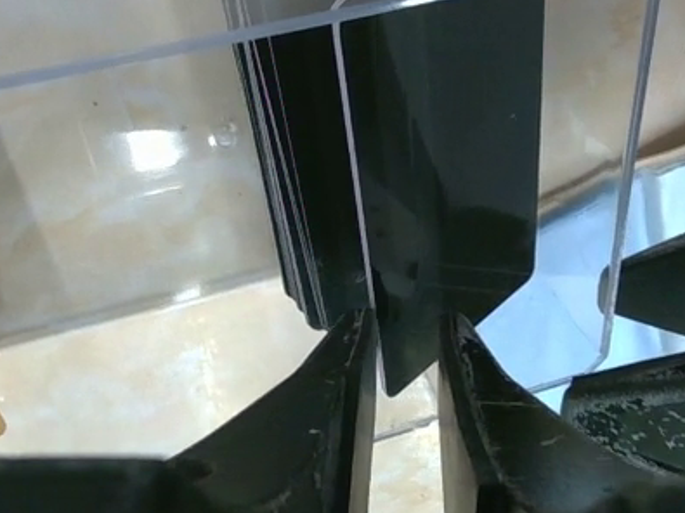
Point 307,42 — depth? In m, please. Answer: The camera is 0.133m from point 307,42.
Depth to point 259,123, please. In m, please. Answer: Roughly 0.153m.
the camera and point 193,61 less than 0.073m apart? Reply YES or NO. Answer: NO
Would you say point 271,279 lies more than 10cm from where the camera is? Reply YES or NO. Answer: YES
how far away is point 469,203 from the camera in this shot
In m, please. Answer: Around 0.154m.
